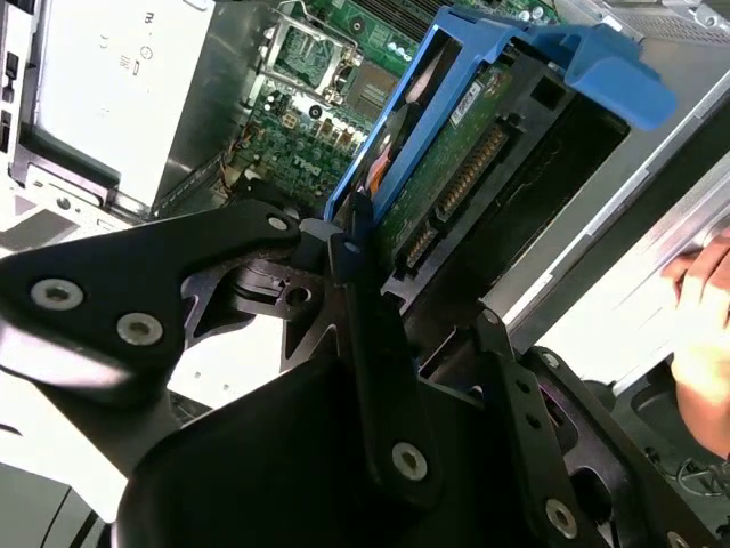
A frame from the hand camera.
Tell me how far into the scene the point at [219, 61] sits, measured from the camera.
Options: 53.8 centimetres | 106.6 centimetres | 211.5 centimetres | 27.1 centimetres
27.1 centimetres
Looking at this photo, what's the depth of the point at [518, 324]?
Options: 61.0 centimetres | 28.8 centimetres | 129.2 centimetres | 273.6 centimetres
28.8 centimetres
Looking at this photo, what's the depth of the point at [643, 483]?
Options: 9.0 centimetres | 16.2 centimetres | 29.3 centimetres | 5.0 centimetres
9.0 centimetres
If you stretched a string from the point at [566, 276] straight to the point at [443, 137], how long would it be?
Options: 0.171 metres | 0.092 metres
0.171 metres
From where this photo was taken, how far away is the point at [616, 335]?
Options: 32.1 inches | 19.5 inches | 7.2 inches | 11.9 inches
19.5 inches
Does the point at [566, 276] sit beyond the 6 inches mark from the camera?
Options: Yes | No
Yes
